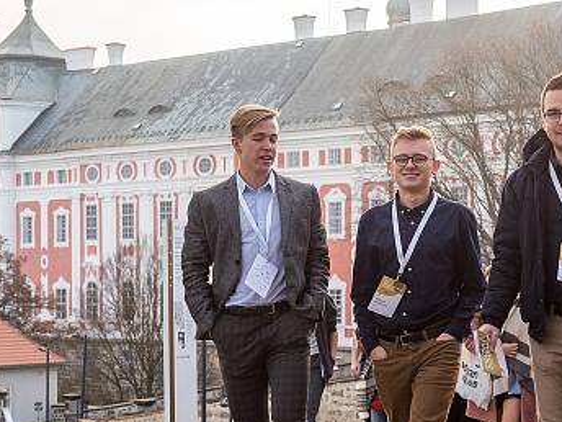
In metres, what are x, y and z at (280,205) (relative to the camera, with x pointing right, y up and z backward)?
(0.00, 0.03, -6.85)

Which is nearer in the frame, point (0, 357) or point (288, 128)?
point (0, 357)

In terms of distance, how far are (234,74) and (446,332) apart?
66.9m

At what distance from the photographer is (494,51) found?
4164 centimetres

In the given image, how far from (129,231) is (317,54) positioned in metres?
12.2

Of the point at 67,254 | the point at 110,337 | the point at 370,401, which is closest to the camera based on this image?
the point at 370,401

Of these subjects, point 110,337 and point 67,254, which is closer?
point 110,337

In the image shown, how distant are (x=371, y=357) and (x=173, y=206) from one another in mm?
60811

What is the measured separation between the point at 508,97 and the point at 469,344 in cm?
3095

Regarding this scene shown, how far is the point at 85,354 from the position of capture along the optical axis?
51.8m

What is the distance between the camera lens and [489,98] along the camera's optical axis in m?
41.3

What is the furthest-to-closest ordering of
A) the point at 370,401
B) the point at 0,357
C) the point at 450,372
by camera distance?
1. the point at 0,357
2. the point at 370,401
3. the point at 450,372

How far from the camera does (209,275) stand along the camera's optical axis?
24.0 feet

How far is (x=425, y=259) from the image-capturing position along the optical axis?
6.73 m

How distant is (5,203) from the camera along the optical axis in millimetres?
79484

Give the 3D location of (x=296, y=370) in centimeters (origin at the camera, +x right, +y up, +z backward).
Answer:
(7, -70, -668)

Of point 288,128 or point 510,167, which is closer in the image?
point 510,167

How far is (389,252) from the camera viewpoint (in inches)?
268

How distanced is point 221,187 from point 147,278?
50.6 meters

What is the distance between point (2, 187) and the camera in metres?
79.6

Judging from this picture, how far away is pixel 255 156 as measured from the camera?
678 centimetres

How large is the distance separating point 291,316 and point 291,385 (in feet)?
0.98

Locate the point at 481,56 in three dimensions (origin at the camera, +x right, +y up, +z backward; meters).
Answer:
(5.60, 4.33, -42.29)
